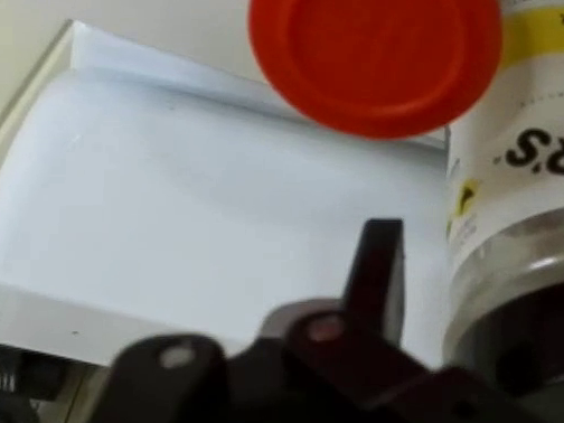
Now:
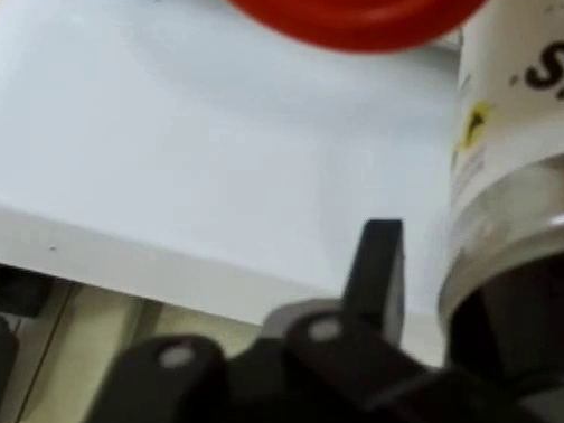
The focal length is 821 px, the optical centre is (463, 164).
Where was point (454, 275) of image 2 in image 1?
[453, 320]
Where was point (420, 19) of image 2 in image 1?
[431, 113]
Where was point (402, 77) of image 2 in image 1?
[387, 170]
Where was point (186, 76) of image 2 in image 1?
[196, 174]
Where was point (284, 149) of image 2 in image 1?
[285, 236]
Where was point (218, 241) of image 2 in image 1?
[228, 320]
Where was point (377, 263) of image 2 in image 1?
on the gripper
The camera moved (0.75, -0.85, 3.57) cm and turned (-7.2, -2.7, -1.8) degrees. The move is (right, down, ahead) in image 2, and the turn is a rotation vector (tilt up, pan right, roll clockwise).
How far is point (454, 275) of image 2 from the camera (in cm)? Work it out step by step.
In image 1: (453, 320)
Lens distortion: small
Without the rotation = (453, 320) rotated by (7.2, 2.7, 1.8) degrees = (488, 215)
Shift in y = 215 − 275 = -60 px
Pixels from centre = 215 − 164 = 51 px
Depth = (focal length × move down − pixels from centre × move ahead) / shift = (821 × (-0.85) − 51 × 3.57) / (-60) = (-697.85 − 182.07) / (-60) = -879.92 / (-60) = 14.7 cm
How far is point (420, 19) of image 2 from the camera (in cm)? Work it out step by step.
In image 1: (431, 113)
Lens distortion: small
Without the rotation = (431, 113) rotated by (7.2, 2.7, 1.8) degrees = (473, 8)
Shift in x = 473 − 420 = 53 px
Pixels from centre = 473 − 463 = 10 px
Depth = (focal length × move right − pixels from centre × move ahead) / shift = (821 × 0.75 − 10 × 3.57) / 53 = (615.75 − 35.7) / 53 = 580.05 / 53 = 10.9 cm
